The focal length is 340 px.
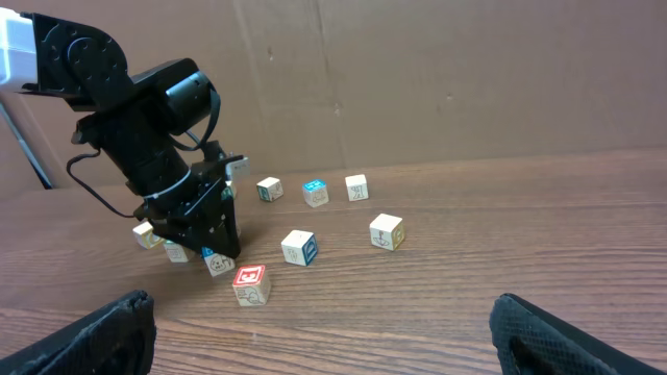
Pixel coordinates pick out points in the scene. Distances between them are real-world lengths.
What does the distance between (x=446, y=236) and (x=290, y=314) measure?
8.02 inches

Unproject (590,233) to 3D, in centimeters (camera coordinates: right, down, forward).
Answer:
(28.3, 5.2, 36.5)

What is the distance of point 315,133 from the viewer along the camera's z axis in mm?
639

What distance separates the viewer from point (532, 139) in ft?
1.801

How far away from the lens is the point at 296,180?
64.0 cm

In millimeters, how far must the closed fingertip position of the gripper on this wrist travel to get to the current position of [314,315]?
258

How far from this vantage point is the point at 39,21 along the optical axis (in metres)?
0.254

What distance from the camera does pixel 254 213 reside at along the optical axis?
0.551m

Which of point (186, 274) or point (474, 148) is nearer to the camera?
point (186, 274)

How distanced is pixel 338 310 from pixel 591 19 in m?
0.514

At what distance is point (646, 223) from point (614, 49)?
26.1 cm

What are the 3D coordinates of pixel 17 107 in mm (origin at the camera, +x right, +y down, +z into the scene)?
(-786, -197, 841)

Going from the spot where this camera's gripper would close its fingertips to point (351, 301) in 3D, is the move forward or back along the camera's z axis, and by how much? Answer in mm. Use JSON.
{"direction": "forward", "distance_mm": 246}

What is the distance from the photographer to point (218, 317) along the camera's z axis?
355 millimetres

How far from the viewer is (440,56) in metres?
0.527

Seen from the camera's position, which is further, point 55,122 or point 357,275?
point 55,122

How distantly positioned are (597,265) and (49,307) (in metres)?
0.624

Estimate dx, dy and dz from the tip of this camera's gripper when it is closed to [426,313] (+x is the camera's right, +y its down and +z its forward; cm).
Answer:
(8.9, 8.2, 21.6)

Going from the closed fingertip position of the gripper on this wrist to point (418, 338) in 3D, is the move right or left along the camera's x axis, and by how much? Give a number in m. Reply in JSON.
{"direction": "right", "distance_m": 0.076}

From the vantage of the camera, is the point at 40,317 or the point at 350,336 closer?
the point at 350,336

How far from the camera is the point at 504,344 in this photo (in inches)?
3.52

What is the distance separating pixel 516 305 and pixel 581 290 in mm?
288

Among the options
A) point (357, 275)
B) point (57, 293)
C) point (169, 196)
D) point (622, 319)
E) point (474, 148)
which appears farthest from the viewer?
point (474, 148)

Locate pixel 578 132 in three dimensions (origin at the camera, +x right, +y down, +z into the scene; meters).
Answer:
(0.392, -0.084, 0.528)

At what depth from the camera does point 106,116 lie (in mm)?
303

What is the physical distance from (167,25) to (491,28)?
1.817ft

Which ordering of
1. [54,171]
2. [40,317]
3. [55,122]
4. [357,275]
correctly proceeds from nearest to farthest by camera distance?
[357,275]
[40,317]
[55,122]
[54,171]
